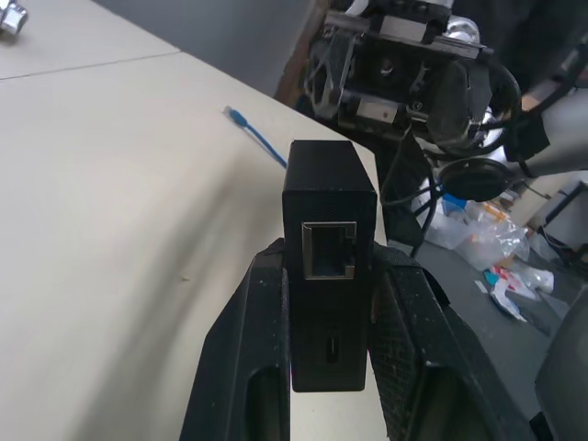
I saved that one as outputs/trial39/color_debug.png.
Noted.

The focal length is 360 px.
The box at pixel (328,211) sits 0.08 m from the camera.
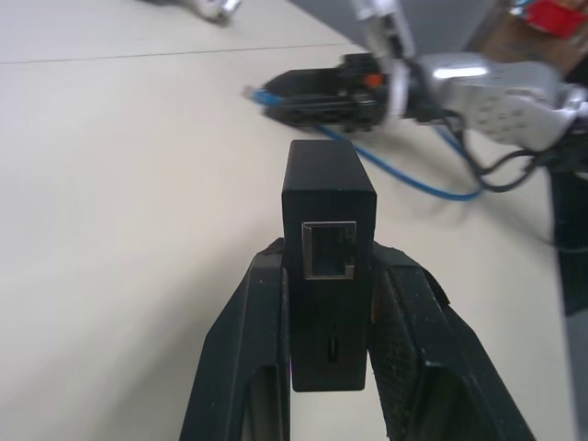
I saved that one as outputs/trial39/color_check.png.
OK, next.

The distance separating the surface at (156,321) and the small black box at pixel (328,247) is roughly 0.10 m.
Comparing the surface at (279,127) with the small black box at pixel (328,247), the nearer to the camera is the small black box at pixel (328,247).
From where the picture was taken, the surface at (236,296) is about 0.07 m away.
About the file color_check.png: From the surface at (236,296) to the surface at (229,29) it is 0.41 m.
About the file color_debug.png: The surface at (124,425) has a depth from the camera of 0.14 m.
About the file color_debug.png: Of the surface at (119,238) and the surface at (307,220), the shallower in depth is the surface at (307,220).
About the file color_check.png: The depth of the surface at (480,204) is 0.35 m.
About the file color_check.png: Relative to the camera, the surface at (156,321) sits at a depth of 0.14 m.
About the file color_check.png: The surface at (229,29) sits 0.41 m from the camera.
